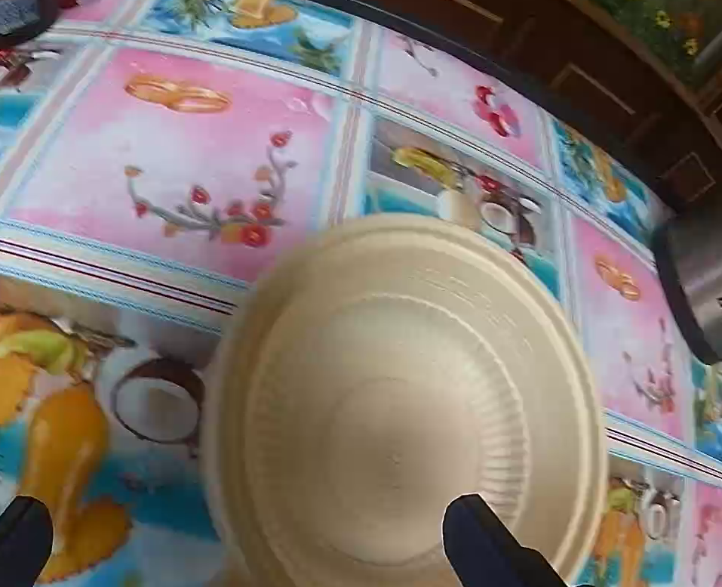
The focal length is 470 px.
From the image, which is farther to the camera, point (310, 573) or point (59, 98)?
point (59, 98)

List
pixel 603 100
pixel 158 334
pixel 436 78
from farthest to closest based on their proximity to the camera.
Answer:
pixel 603 100
pixel 436 78
pixel 158 334

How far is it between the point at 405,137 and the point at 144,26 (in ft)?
0.538

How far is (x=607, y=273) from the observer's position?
0.282 m

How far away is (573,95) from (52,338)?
1.191 meters

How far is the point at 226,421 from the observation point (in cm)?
10.7

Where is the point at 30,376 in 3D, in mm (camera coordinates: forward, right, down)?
(127, -111, 26)

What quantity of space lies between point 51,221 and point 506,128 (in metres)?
0.278

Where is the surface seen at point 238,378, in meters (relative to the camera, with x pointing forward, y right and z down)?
(0.113, -0.031, 0.021)

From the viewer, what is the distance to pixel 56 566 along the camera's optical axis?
10.5cm

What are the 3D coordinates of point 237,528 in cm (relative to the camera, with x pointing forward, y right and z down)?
(9.7, -2.7, 5.5)

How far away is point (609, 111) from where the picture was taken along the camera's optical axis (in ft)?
3.291

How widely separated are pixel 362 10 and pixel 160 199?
0.227 m

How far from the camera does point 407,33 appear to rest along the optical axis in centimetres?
30.5

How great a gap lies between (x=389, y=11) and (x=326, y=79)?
11.9 centimetres

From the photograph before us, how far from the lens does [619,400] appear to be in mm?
240

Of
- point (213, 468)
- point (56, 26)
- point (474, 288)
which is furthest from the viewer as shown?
point (56, 26)

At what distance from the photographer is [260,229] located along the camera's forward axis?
187 mm

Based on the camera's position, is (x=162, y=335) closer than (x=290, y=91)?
Yes

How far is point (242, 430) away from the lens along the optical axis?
11.0 centimetres

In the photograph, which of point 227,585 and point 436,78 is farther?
point 436,78

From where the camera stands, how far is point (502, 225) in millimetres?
250

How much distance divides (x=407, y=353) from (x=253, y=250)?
73 mm
